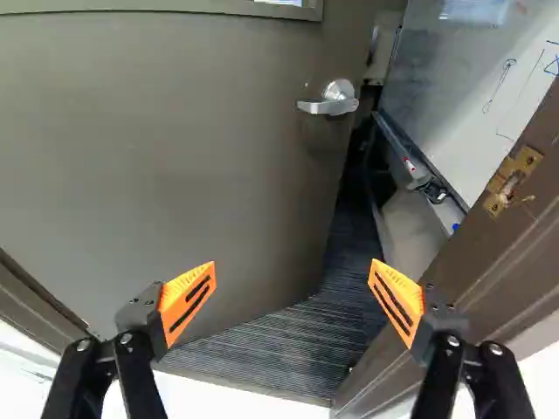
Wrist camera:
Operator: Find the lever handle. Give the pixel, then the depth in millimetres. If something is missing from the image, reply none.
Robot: (329,106), 455 millimetres
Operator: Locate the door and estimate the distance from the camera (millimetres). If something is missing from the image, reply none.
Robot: (175,131), 424 millimetres
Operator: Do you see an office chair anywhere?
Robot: No
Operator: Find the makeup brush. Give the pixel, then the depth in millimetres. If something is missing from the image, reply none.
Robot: none
